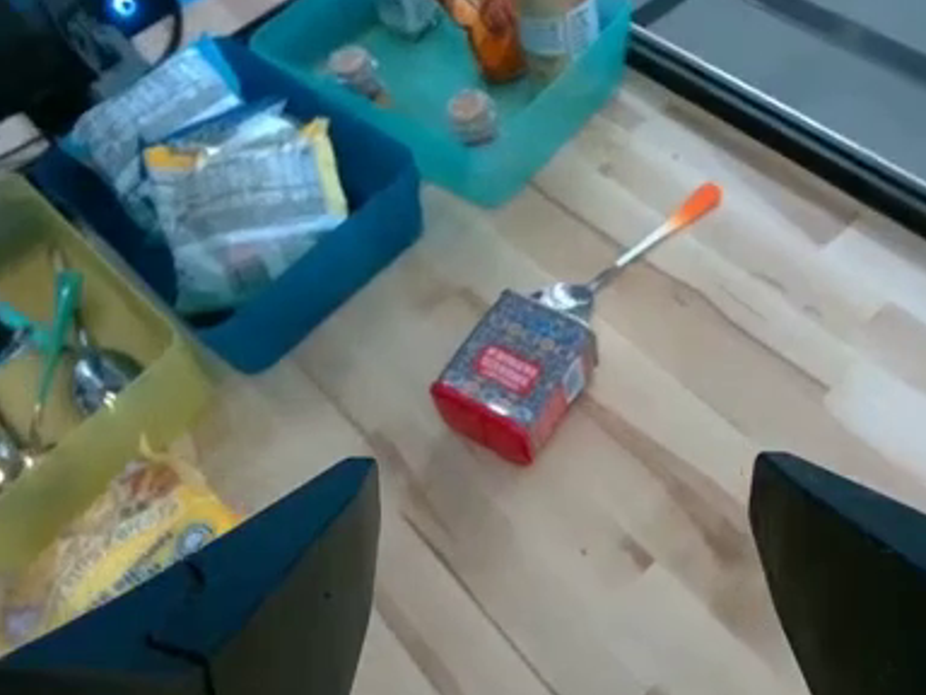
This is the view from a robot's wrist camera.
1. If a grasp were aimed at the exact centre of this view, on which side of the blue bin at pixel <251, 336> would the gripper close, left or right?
right
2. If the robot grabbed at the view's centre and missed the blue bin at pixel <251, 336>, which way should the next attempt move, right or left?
left
